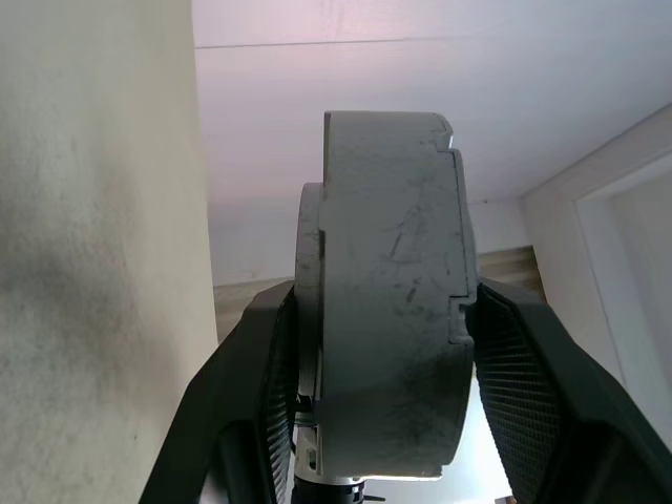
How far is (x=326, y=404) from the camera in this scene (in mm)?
83

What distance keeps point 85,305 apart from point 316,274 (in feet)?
0.564

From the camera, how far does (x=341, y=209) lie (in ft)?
0.293

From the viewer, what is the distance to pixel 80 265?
20.8cm

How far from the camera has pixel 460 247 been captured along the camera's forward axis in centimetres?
8.6

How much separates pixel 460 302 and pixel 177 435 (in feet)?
0.179

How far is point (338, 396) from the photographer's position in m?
0.082

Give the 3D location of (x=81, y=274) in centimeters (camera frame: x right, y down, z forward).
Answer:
(-12.8, 0.8, 20.6)

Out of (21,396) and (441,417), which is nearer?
(441,417)

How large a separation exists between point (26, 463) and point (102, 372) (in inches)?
2.76

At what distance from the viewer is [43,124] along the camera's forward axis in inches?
7.50

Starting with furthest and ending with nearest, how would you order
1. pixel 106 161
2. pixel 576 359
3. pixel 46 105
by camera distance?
1. pixel 106 161
2. pixel 46 105
3. pixel 576 359

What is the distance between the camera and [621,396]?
63 mm

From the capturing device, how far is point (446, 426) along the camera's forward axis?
0.277 feet

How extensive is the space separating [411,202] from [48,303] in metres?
0.164

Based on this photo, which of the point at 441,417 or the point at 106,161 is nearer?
the point at 441,417

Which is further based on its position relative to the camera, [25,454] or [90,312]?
[90,312]

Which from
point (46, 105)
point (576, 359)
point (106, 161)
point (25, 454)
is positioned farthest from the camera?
point (106, 161)

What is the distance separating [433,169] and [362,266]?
3.0cm

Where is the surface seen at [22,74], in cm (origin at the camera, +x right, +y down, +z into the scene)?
(-13.7, -8.0, 17.9)

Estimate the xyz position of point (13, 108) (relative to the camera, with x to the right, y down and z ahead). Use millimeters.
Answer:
(-132, -61, 167)

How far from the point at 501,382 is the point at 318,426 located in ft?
0.123

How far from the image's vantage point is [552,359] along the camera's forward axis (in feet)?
0.215
